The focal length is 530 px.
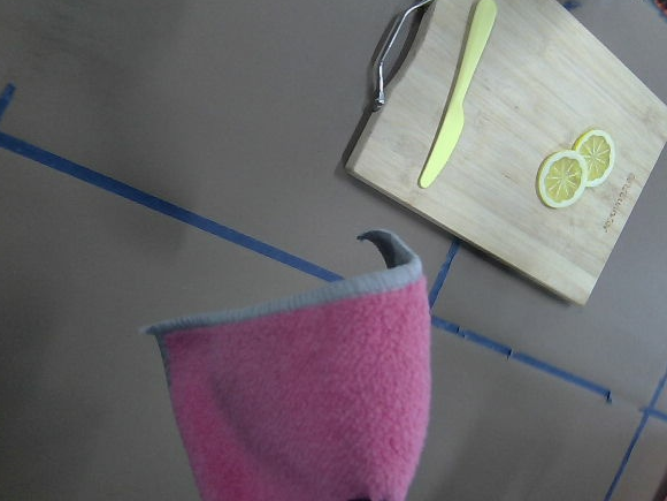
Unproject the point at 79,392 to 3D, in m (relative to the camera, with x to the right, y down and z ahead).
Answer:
(-0.202, 0.113, 0.427)

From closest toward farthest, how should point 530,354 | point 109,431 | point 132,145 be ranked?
1. point 132,145
2. point 109,431
3. point 530,354

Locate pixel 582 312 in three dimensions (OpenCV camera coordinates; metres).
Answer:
(0.288, 0.072, 0.619)

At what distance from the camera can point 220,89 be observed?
1.384 ft

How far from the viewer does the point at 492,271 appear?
558mm

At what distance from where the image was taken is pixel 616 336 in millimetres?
648

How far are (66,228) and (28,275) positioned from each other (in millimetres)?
44

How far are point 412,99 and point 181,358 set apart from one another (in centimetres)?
34.5

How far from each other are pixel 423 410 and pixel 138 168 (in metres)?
0.33

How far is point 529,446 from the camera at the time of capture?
0.63m

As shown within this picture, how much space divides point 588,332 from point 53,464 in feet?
1.85

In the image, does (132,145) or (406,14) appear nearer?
(132,145)

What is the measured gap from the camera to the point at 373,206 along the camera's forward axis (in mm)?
491

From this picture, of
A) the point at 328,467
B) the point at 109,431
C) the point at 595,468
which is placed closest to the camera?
the point at 328,467

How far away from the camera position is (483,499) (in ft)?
2.02

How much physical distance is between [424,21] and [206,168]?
0.746 ft

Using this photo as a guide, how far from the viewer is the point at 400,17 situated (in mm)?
458

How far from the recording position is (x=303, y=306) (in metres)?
0.17

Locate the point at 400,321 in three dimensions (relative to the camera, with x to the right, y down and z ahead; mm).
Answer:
(19, 20, 154)

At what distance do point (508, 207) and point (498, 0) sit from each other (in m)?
0.19

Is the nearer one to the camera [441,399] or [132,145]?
[132,145]

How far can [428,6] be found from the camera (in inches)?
18.40
